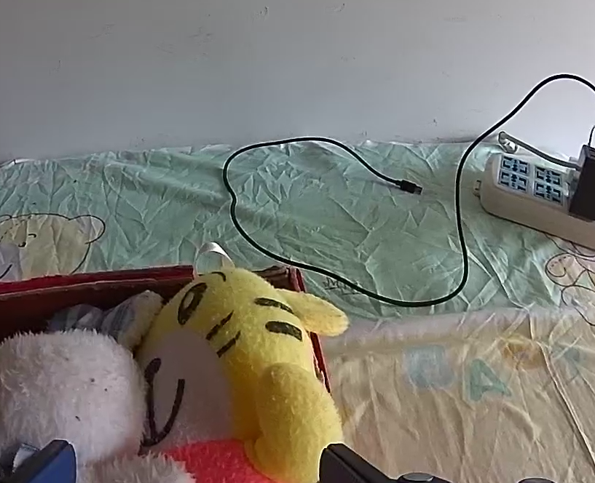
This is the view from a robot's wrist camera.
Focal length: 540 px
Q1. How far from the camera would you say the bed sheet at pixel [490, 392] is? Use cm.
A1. About 36.6 cm from the camera.

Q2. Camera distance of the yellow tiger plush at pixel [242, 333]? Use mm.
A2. Its depth is about 194 mm.

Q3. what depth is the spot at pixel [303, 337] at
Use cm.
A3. Its depth is about 20.6 cm.

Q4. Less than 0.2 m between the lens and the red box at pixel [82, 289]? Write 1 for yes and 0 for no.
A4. 0

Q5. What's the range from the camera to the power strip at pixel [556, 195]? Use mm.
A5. Maybe 528 mm.

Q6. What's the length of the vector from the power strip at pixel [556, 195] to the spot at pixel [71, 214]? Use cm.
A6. 50.2 cm

